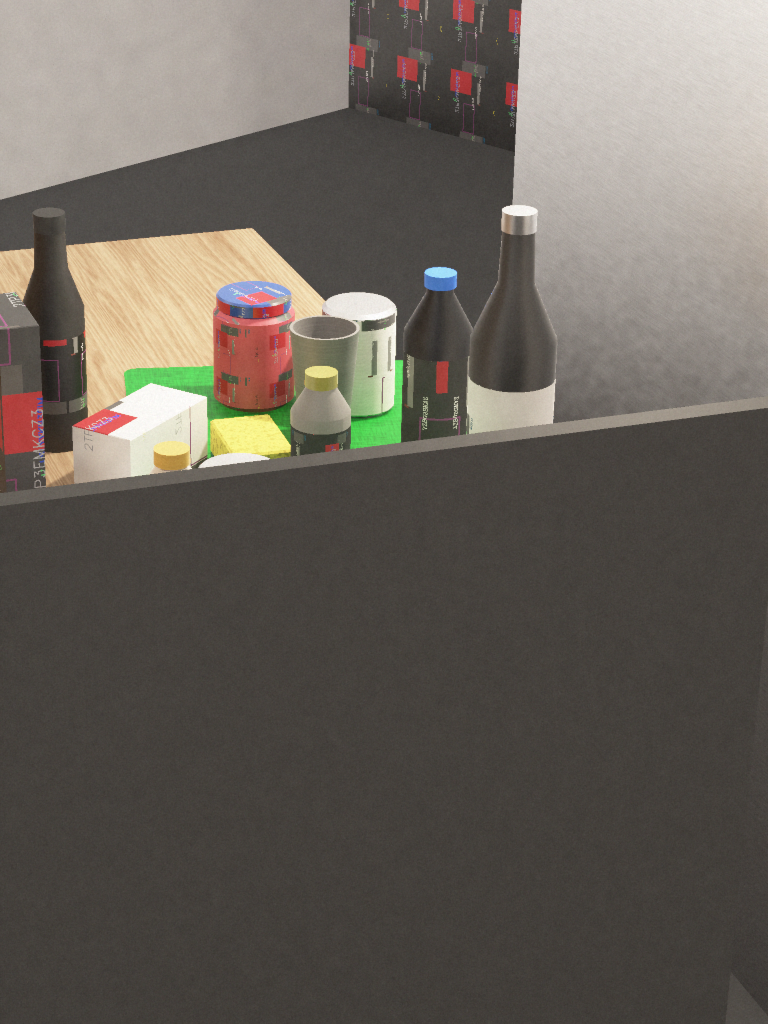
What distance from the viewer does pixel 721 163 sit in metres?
2.501

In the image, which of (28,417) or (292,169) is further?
(292,169)

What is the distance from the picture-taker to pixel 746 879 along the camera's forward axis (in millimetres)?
2662

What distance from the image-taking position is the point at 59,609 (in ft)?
5.227

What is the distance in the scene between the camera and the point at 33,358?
6.875ft

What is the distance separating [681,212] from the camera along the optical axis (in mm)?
2602

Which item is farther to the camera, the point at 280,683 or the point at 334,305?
the point at 334,305

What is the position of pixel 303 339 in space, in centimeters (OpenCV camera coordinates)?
(-7.7, -16.4, 225.8)

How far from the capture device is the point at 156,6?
5.493 meters

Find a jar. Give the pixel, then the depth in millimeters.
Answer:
(253, 346), 2343 millimeters

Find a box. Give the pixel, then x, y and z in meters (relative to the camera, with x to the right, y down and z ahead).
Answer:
(136,433), at (-0.224, -0.071, 2.143)

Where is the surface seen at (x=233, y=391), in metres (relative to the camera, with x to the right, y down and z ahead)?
(-0.150, -0.120, 2.368)

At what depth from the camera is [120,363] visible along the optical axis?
8.189 feet

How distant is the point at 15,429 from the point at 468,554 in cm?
58.6

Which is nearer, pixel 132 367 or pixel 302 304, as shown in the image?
pixel 132 367

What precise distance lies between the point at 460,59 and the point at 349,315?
11.745 feet

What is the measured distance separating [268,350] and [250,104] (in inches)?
140.83

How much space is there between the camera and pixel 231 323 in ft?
7.673

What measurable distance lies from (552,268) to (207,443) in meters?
0.834
